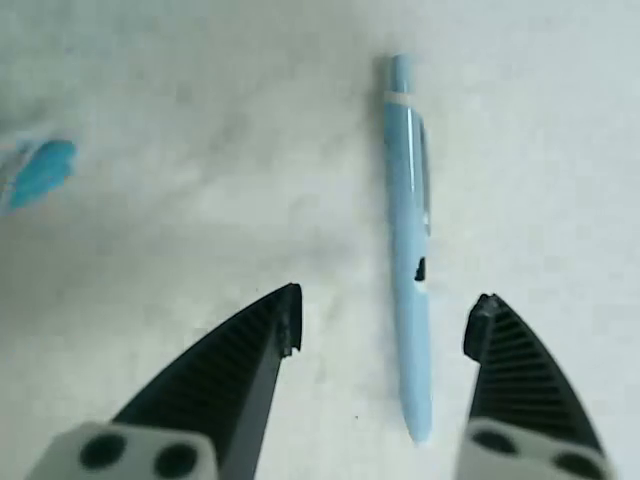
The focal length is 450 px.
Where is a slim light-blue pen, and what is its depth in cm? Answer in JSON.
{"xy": [410, 251], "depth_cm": 15.7}
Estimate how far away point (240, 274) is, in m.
0.162
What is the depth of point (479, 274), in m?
0.166
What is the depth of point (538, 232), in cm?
16.2
